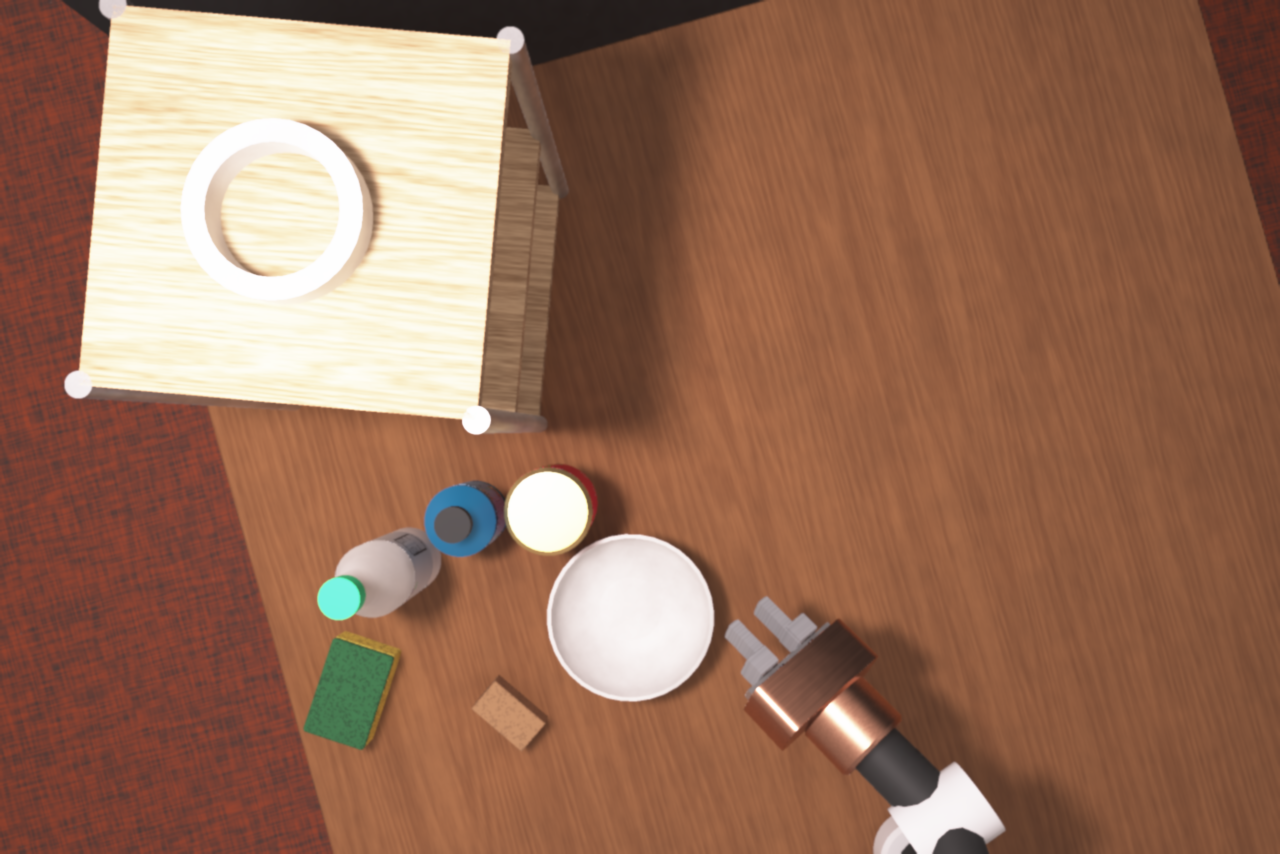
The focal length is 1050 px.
The bowl seen at x=630, y=617 to the box seen at x=510, y=713, how far? Answer in a sentence. Answer: The distance of the bowl seen at x=630, y=617 from the box seen at x=510, y=713 is about 139 millimeters.
Tell me how far into the scene the box seen at x=510, y=713 sits, measured from the camera. Answer in a sentence. Answer: Relative to the camera, the box seen at x=510, y=713 sits at a depth of 959 millimeters.
Estimate the true distance between the spot at x=787, y=28 and the can seen at x=550, y=509. Answer in a sentence. Answer: The direct distance between the spot at x=787, y=28 and the can seen at x=550, y=509 works out to 505 millimeters.
